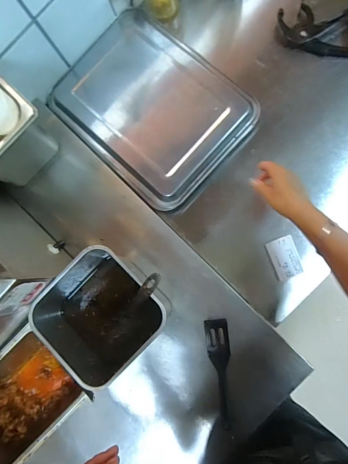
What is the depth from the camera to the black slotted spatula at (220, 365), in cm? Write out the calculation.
Opposite edges: (214, 319), (228, 429)
Physical size across the view ≈ 20.5 cm
Size in pixels = √((228 - 214)² + (429 - 319)²) = 111 px
Focal length ≈ 300 px
Depth = focal length · physical size / size in pixels = 300 · 20.5 / 111 = 55.4 cm
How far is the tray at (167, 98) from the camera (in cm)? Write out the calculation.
Opposite edges: (92, 45), (219, 164)
Physical size across the view ≈ 36.9 cm
Size in pixels = √((219 - 92)² + (164 - 45)²) = 174 px
Depth = focal length · physical size / size in pixels = 300 · 36.9 / 174 = 63.6 cm
